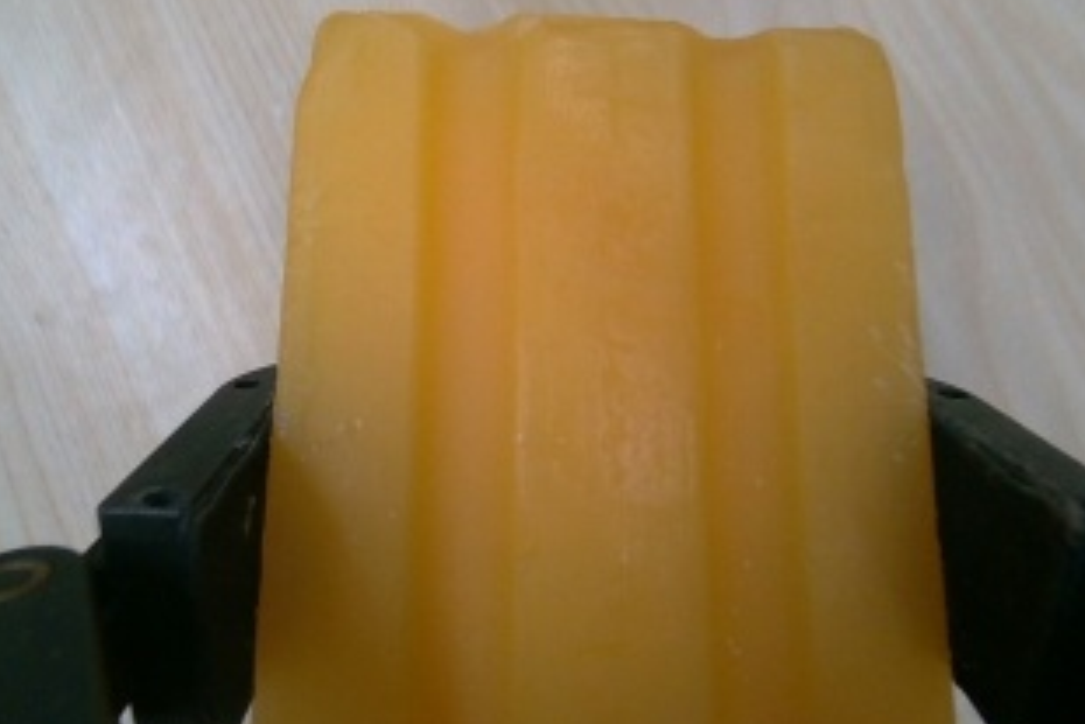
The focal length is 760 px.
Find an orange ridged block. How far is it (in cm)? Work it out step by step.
Location: (600, 554)
Edge pixels: (281, 391), (922, 391)
Size in the image = 922 - 281 = 641 px
Real size ≈ 6.7 cm
Depth = focal length · real size / size in the image = 760 · 6.7 / 641 = 7.9 cm
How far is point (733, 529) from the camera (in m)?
0.076
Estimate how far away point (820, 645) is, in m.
0.074
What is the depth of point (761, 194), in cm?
8.3
